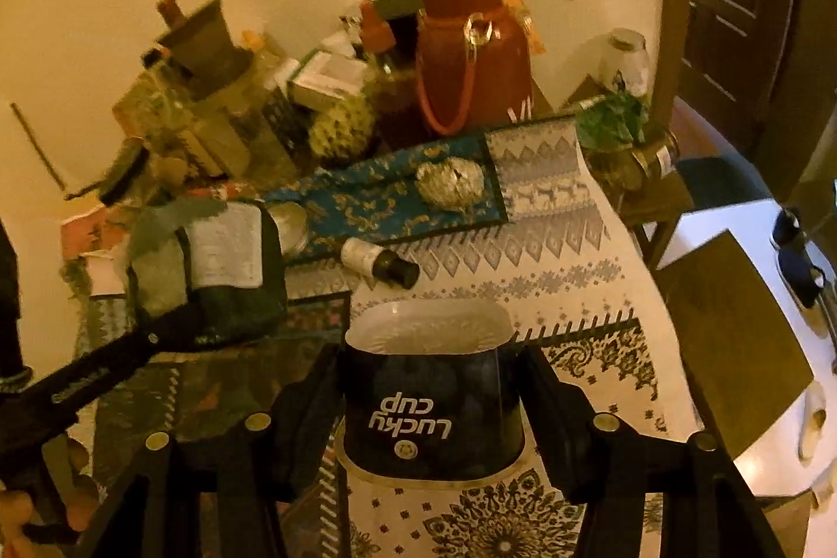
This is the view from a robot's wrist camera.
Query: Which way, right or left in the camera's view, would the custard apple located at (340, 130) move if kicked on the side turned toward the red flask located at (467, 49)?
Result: Left.
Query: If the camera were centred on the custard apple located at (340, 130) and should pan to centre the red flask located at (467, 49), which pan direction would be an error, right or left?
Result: Left.
